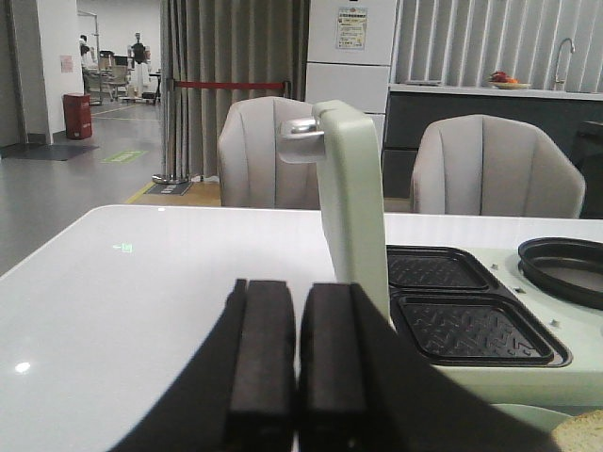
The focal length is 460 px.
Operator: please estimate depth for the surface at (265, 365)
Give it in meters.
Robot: Around 0.083 m.
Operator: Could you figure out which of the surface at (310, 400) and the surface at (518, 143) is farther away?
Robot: The surface at (518, 143).
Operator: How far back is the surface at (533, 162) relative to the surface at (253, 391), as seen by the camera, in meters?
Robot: Around 1.276 m.
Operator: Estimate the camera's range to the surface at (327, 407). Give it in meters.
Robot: Around 0.077 m.
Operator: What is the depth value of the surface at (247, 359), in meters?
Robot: Around 0.085 m.
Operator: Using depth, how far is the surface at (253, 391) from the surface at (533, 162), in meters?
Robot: Around 1.455 m.
